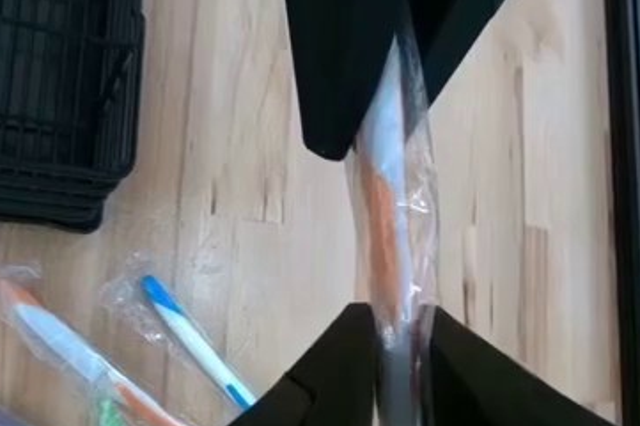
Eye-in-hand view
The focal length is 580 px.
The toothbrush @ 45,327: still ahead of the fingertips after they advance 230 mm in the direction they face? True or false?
False.
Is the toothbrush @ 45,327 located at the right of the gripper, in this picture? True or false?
False.
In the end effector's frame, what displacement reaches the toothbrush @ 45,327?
Left 131 mm; down 65 mm; forward 111 mm.
